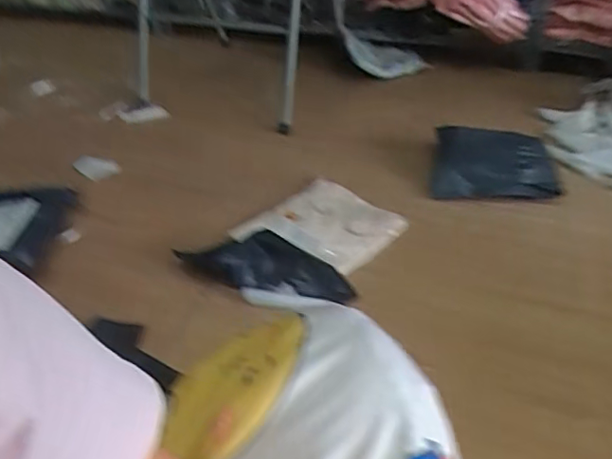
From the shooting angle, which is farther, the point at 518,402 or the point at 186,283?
the point at 186,283

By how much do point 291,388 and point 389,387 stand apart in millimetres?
76

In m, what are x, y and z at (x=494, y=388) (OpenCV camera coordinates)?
(0.263, 0.222, 0.769)

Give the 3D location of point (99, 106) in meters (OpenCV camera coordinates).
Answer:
(-0.559, -0.331, 1.486)

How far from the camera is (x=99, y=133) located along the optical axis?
1389 millimetres

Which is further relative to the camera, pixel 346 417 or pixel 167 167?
pixel 167 167

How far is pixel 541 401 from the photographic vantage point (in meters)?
0.75

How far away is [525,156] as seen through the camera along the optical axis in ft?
3.59

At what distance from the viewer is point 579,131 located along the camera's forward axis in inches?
49.24

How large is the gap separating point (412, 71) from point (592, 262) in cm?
79.7

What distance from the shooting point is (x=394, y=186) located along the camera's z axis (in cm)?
120.0

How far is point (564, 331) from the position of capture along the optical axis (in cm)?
85.2

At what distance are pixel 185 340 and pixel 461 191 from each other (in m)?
0.61

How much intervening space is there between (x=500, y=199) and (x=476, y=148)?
5.11 inches

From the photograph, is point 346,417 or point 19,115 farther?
point 19,115

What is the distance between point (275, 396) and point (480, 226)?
719 mm

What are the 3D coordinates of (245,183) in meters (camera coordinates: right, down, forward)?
(-0.131, -0.100, 1.201)

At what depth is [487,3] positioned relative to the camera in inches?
55.95

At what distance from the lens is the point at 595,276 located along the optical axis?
92.3cm

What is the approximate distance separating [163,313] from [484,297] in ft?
1.74

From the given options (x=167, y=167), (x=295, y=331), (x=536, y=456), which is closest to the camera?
(x=295, y=331)

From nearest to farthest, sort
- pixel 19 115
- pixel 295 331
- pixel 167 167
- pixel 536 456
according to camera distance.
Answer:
pixel 295 331, pixel 536 456, pixel 167 167, pixel 19 115

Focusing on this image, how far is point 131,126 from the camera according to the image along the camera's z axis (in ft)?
4.56
